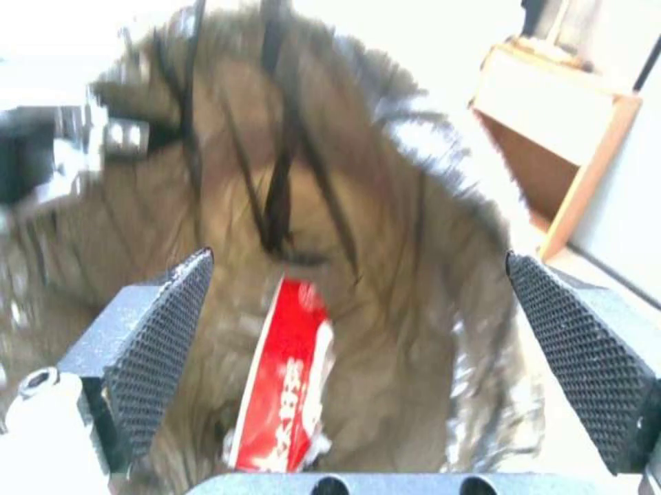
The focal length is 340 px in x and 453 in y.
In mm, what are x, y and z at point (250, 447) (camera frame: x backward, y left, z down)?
(-371, 88, 166)

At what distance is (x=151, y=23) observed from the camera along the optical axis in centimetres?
18.5

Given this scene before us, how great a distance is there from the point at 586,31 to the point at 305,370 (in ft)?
4.60

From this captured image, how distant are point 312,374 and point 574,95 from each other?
103.6 centimetres

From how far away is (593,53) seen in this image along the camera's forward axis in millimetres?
1177

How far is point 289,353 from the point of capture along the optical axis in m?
0.41

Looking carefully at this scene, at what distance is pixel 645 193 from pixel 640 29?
1.322ft

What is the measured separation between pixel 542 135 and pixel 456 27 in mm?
436

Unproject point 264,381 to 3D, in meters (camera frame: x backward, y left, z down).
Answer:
(-0.396, 0.078, 0.118)

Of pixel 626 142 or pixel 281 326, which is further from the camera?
pixel 626 142

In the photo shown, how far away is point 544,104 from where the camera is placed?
40.99 inches

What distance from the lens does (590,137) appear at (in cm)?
97.0

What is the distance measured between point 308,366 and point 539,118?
1037mm

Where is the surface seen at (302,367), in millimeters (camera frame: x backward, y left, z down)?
(-411, 34, 110)

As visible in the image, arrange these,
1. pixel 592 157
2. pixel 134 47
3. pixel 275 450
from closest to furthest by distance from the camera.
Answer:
pixel 134 47, pixel 275 450, pixel 592 157

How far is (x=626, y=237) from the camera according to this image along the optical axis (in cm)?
119.9

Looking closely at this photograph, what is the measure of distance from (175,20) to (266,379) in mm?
300

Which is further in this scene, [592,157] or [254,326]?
[592,157]

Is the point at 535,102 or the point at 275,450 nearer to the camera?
the point at 275,450

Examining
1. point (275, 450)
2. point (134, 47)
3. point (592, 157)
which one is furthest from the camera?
point (592, 157)

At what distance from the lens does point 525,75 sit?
3.493ft

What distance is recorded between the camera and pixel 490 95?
1.16 m

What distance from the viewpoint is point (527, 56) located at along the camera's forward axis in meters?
1.05
